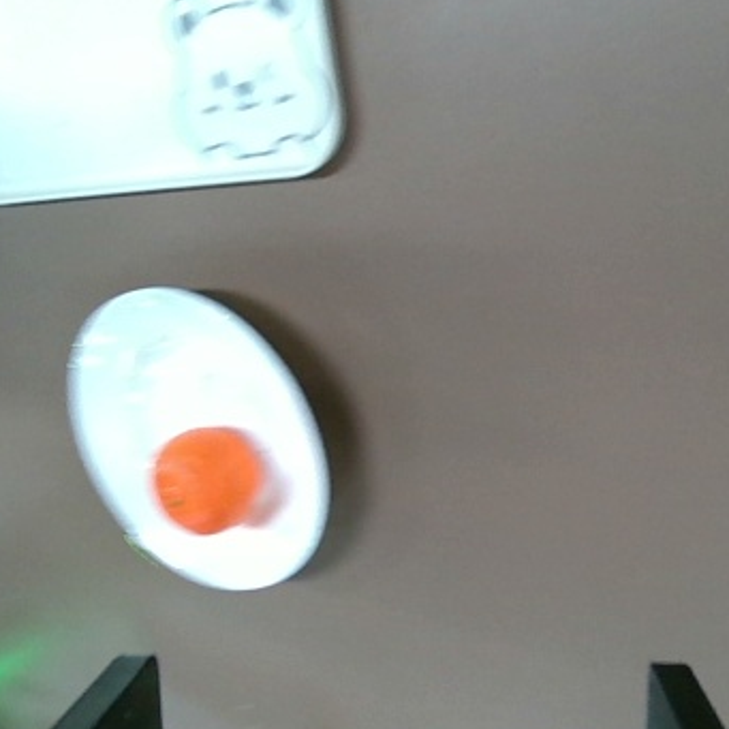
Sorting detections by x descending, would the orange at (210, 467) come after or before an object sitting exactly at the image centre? after
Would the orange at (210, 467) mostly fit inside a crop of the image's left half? yes
